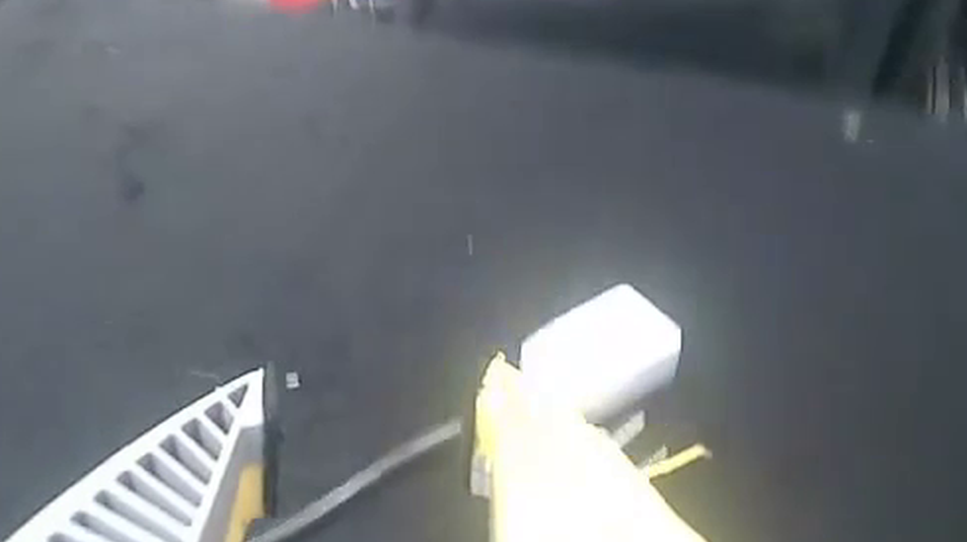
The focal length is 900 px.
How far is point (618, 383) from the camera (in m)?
0.282
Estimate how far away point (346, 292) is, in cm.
33.4
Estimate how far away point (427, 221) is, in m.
0.361
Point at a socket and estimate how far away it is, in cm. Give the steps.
Position in the image: (598, 347)
Edges: (575, 308), (634, 403)
Span in the image = sqrt((634 - 575)^2 + (403 - 308)^2) = 112 px
Real span: about 3.5 cm
Depth = focal length * real span / span in the image = 900 * 3.5 / 112 = 28.1 cm
